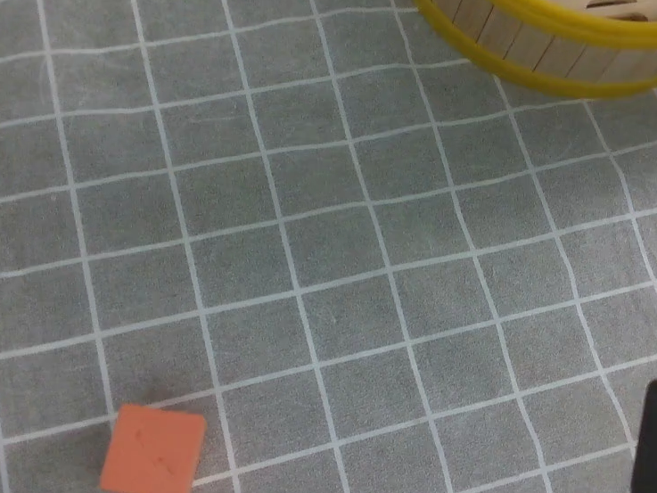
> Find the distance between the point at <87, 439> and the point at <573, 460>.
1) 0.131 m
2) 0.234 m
2
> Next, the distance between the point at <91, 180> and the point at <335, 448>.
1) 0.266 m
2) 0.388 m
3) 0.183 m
3
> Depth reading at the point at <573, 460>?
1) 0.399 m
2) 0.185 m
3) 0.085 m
1
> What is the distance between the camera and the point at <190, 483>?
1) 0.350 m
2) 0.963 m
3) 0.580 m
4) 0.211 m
1
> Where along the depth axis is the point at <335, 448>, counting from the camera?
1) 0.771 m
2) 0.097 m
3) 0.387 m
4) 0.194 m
3
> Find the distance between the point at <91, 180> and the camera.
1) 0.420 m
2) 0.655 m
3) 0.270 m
1
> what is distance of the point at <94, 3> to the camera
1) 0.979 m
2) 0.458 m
2
